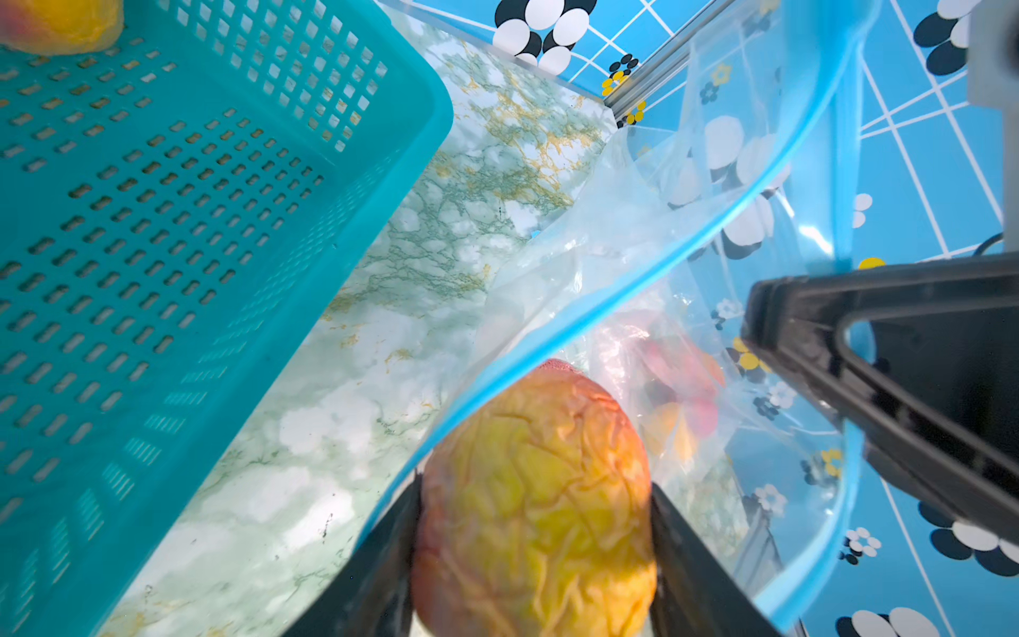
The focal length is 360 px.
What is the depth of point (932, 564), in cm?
47.3
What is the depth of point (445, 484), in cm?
8.0
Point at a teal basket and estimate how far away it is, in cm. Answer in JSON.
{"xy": [214, 155], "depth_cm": 23.5}
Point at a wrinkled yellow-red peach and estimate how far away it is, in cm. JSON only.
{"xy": [532, 547], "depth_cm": 7.1}
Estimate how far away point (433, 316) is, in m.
0.309
